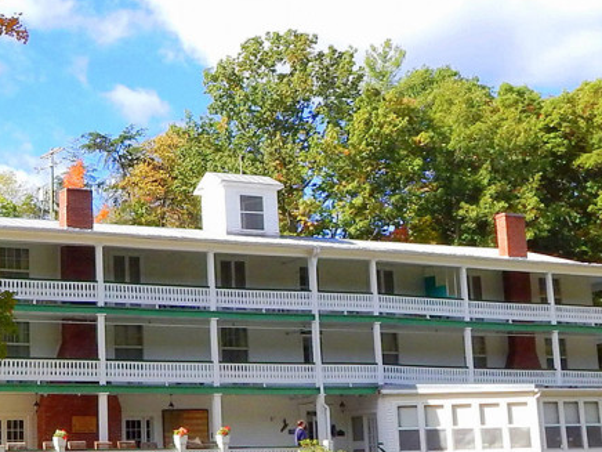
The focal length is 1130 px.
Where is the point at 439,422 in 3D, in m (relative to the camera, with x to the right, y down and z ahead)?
(4.36, 6.16, 35.43)

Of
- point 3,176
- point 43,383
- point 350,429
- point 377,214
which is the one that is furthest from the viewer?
point 3,176

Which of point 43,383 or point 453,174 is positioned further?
point 453,174

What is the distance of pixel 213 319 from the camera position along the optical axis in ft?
121

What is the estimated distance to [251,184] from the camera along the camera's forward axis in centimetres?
4128

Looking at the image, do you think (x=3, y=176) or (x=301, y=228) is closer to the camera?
(x=301, y=228)

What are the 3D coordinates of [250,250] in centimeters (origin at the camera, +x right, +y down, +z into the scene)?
(-170, 84, 3803)

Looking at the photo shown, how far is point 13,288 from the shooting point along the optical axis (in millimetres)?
33958

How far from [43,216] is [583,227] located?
1157 inches

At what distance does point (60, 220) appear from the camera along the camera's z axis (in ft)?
121

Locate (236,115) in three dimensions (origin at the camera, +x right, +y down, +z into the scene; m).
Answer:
(-3.21, -5.50, 56.61)

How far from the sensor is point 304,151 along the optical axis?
5449 centimetres

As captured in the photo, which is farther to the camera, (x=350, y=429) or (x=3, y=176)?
(x=3, y=176)

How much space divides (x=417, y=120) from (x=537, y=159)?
6.01m

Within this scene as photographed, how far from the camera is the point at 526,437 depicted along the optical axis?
1329 inches

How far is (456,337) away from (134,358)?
13007 mm

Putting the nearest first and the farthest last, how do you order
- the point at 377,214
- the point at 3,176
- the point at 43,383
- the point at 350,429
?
the point at 43,383 → the point at 350,429 → the point at 377,214 → the point at 3,176

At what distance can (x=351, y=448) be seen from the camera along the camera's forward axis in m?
39.3

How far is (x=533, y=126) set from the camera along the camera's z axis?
50533 millimetres

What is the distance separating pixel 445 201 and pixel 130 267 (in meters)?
19.4

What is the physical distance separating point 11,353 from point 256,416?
8703 mm

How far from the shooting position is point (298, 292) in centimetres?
3864

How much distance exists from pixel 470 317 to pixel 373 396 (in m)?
5.82
